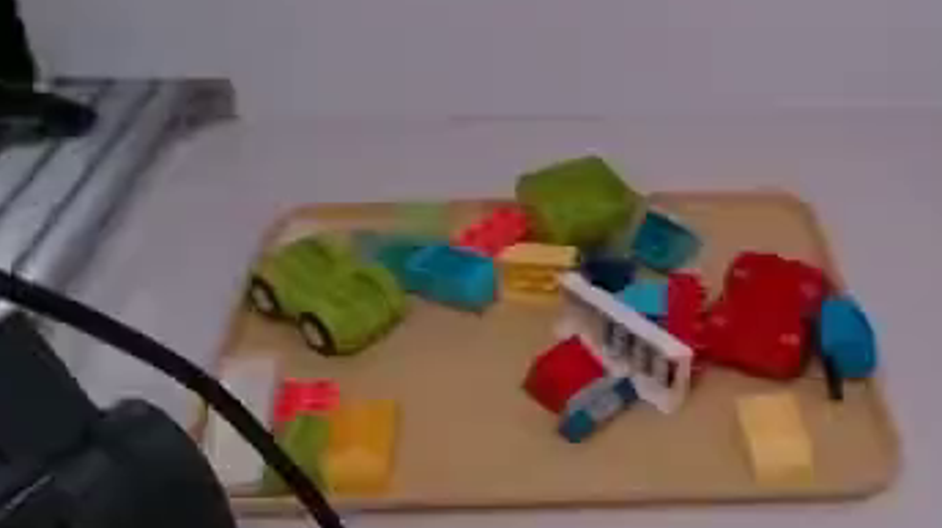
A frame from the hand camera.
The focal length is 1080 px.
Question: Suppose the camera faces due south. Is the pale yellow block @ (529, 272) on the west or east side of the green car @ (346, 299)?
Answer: west

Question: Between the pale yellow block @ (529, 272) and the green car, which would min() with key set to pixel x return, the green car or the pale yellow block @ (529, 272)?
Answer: the green car

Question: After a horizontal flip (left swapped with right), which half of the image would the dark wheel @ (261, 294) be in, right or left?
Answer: right

